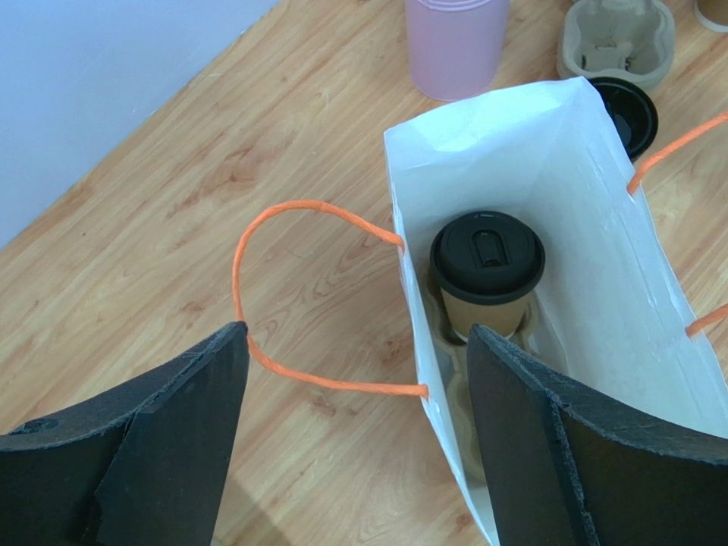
Should the round black lid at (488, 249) go down or up in the frame in order to reach the bag at (515, 152)? up
Is the round black lid down or up from the cup as it appears in the image? down
Does the bag at (515, 152) lie closer to the camera than the cup, or farther from it? closer
